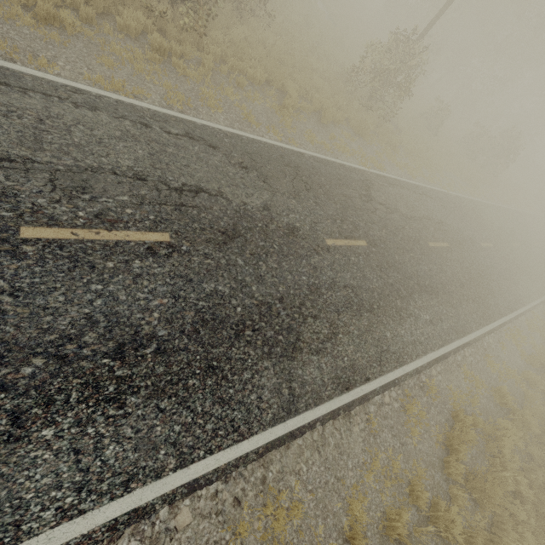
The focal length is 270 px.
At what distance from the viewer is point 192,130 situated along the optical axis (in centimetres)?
667

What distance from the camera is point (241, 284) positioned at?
17.4 ft

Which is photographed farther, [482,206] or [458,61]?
[458,61]

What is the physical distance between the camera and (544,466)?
8789mm

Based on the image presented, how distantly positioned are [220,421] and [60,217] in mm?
3901

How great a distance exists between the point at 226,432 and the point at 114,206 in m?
4.09

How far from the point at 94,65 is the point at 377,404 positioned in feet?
32.7

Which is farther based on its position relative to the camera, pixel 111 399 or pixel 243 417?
pixel 243 417

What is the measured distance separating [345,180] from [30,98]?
8340 mm

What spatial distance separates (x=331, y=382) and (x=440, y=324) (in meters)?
5.24

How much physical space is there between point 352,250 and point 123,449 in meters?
6.63

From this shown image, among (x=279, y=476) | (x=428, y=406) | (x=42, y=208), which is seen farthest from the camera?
(x=428, y=406)

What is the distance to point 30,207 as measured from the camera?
156 inches

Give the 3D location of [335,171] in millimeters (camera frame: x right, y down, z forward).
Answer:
(2193, -3535, 9547)

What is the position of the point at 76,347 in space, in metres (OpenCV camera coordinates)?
(-2.55, 0.97, 3.54)

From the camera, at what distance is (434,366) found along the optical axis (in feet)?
25.6

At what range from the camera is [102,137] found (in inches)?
204

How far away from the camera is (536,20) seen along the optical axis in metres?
20.2

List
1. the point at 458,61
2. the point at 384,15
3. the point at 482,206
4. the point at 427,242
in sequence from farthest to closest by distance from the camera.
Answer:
the point at 384,15
the point at 458,61
the point at 482,206
the point at 427,242

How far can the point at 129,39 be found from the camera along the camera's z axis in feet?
23.9

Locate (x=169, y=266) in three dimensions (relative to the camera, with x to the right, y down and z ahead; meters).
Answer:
(-1.78, -0.11, 4.68)

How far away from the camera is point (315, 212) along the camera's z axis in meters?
7.68

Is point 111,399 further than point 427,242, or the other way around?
point 427,242
